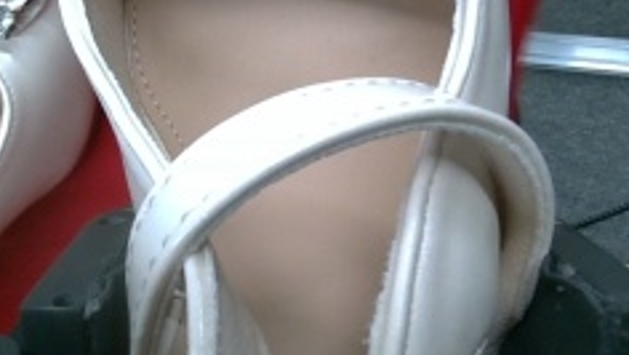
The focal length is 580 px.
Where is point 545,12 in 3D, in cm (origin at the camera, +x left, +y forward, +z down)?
(-50.9, 134.9, -36.5)

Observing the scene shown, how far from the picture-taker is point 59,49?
0.529ft

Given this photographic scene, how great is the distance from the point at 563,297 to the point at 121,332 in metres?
0.058

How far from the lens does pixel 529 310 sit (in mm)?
86

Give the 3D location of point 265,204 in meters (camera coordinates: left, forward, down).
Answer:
(0.009, 0.100, 0.005)

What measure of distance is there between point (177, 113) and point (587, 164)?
1.213m

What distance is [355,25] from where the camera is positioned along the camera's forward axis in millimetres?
104

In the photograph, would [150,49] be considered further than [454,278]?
Yes

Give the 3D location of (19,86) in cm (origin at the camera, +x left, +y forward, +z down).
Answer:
(8.2, 15.6, -2.5)

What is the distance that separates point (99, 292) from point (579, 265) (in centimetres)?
6.3

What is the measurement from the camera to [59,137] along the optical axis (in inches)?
6.80

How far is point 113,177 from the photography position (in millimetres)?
189

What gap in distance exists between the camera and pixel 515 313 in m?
0.086

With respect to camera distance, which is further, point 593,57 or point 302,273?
point 593,57

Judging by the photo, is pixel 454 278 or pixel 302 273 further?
pixel 302 273

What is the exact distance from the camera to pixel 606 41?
1.288 m

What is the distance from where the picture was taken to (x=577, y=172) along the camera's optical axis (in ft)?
3.885

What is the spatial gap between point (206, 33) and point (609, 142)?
124.0 centimetres

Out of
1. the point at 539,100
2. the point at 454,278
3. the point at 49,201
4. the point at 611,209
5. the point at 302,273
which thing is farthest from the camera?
the point at 539,100

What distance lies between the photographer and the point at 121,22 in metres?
0.116

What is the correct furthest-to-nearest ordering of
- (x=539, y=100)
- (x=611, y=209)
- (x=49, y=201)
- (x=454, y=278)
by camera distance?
(x=539, y=100), (x=611, y=209), (x=49, y=201), (x=454, y=278)

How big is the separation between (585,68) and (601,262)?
132.5 cm
